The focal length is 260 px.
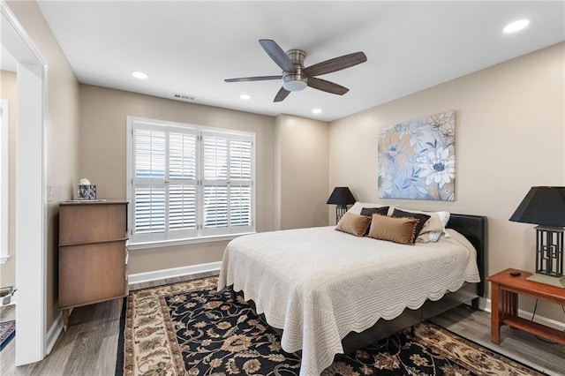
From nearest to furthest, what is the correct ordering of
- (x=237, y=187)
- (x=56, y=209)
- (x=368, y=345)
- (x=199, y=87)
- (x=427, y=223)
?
(x=368, y=345)
(x=56, y=209)
(x=427, y=223)
(x=199, y=87)
(x=237, y=187)

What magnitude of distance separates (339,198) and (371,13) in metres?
2.82

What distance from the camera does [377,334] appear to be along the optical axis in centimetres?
203

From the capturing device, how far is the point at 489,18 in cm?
205

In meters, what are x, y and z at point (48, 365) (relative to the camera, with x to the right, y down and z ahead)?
(-1.74, 1.32, 1.94)

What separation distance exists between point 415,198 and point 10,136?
4.93 m

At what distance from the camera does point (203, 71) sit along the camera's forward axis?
3.00 meters

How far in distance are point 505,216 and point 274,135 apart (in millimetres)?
3510

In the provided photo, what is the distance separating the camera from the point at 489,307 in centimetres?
283

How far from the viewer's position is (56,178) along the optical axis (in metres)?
2.40

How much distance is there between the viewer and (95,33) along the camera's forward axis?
7.45ft

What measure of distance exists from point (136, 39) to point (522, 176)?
3931 mm

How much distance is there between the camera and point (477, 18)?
2.06 meters

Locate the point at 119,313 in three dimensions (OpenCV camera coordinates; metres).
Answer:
(-1.70, 1.31, 2.72)

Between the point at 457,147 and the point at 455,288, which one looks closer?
the point at 455,288

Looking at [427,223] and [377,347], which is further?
[427,223]

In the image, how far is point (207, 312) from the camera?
9.19ft

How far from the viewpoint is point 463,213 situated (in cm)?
310

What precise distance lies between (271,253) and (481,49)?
2793 mm

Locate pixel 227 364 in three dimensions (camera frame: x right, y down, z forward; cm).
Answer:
(-42, 133, 196)

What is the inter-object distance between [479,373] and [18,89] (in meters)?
3.97

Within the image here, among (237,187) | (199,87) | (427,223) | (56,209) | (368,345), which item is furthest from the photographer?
(237,187)
